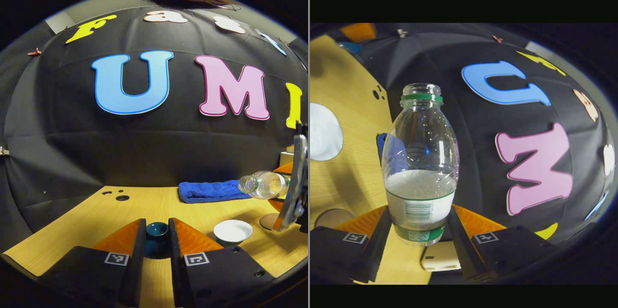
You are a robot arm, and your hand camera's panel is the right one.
Is the bottle at (x=420, y=171) less than 4 cm from the camera?
no
What is the depth value of point (x=424, y=128)? Round it.
9 cm
Camera distance of point (x=424, y=133)? Round it.
9 cm
Depth to point (x=404, y=169), please. Round it.
9 cm
